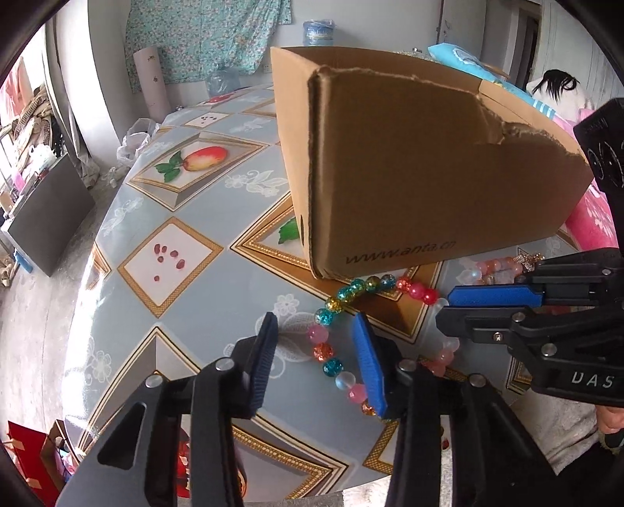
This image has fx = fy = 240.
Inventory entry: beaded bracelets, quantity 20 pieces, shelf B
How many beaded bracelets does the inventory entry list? 20 pieces
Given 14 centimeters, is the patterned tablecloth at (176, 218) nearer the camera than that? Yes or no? No
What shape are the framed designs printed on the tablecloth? The framed designs are diamond-shaped.
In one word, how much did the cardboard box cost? Unknown
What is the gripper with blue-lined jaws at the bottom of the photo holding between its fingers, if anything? Nothing; its jaws are open
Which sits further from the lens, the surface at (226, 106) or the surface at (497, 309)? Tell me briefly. The surface at (226, 106), by depth.
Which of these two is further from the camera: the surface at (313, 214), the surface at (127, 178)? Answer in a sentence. The surface at (127, 178) is further.
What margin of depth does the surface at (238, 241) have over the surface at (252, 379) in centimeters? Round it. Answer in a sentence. Depth difference is 9 centimeters.
